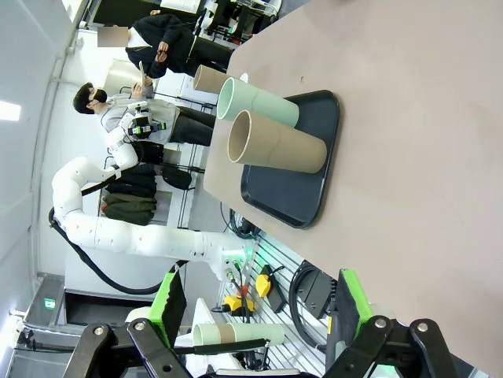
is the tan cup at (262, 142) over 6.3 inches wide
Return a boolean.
false
